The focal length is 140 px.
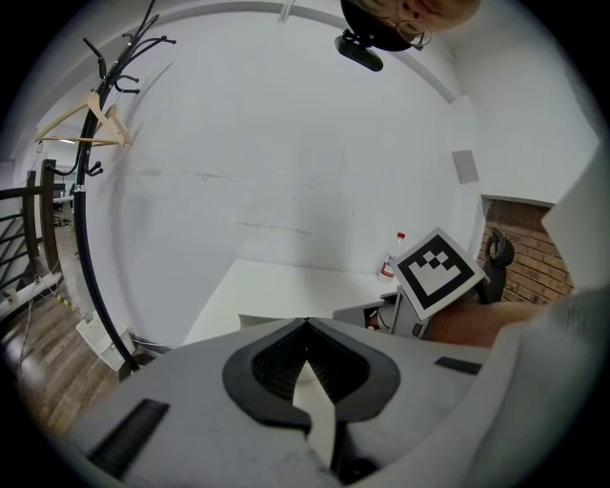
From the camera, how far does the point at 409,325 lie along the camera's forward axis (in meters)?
0.102

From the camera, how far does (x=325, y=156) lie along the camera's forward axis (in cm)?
51.1

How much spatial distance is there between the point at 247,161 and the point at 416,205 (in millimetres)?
825

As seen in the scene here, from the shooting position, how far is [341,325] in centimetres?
9.3

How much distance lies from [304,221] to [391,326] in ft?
1.569

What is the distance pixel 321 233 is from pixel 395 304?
1.508 feet

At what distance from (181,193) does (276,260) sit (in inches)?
18.37

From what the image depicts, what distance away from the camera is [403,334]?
103 millimetres

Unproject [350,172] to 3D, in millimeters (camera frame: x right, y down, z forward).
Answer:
(186, -290, 543)

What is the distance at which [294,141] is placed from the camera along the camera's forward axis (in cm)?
47.7

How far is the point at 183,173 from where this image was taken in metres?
0.423

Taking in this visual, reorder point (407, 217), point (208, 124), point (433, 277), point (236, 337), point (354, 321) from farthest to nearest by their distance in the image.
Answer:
1. point (407, 217)
2. point (208, 124)
3. point (354, 321)
4. point (433, 277)
5. point (236, 337)

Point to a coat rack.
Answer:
[90,144]

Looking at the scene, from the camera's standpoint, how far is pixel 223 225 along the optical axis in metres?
0.499

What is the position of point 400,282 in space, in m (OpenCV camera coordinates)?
(0.093, 0.038, 0.123)

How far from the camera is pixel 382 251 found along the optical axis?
65.6 cm

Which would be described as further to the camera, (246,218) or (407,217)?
(407,217)
